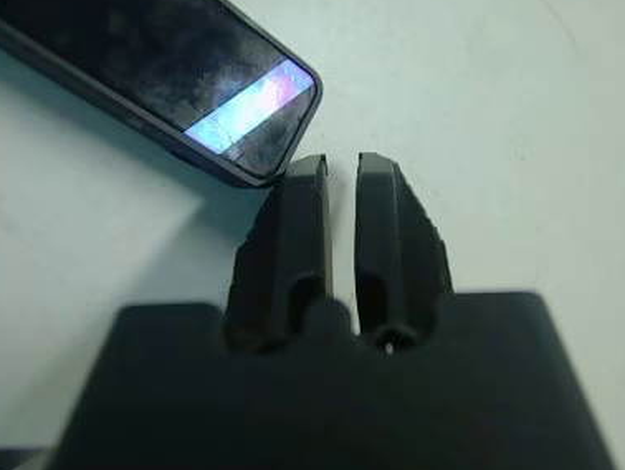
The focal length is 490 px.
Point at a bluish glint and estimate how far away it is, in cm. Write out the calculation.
Location: (285, 81)
Opposite edges: (202, 143), (301, 68)
Size in pixels = √((301 − 202)² + (143 − 68)²) = 124 px
Physical size ≈ 2.5 cm
Depth = focal length × physical size ÷ size in pixels = 490 × 2.5 ÷ 124 = 9.9 cm
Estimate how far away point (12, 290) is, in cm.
8.4
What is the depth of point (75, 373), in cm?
8.8
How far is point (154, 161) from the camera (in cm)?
9.7
